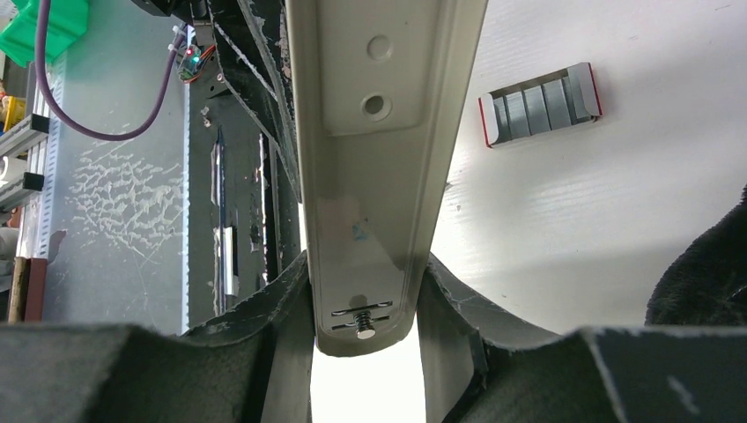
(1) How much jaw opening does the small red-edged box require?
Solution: 3.9 cm
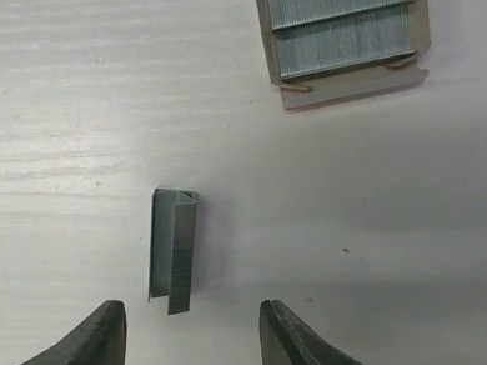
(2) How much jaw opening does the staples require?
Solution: 1.3 cm
